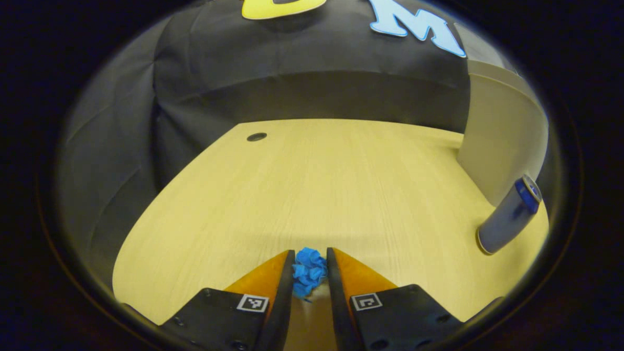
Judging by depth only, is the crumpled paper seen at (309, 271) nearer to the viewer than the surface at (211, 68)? Yes.
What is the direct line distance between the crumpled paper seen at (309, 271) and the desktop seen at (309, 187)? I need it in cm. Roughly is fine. Around 15 cm.
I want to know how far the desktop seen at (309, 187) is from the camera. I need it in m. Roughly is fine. The camera is 0.25 m from the desktop seen at (309, 187).
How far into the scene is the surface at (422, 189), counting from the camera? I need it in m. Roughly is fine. 0.23 m, roughly.
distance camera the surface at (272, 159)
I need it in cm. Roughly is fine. 33 cm or so.
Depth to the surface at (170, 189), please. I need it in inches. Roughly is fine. I'd say 10 in.
